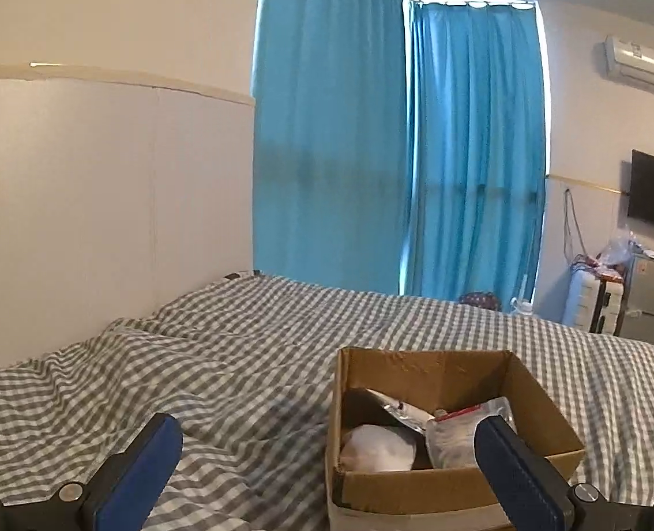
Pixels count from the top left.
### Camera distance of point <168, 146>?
Roughly 628 mm

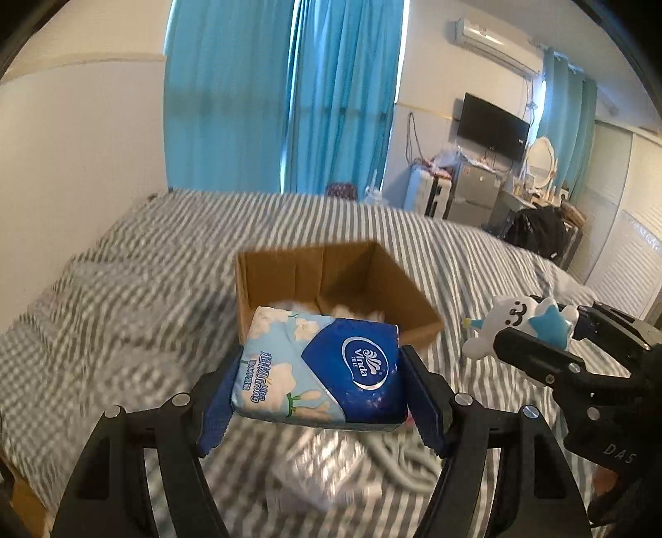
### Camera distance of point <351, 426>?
Roughly 87 mm

